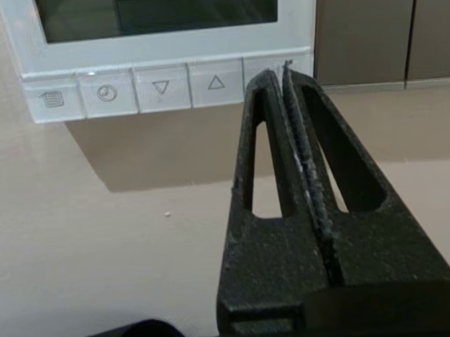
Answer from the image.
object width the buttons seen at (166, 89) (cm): 1.5
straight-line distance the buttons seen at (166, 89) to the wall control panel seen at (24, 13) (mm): 42
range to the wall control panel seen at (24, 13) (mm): 110
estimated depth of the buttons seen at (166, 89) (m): 0.124
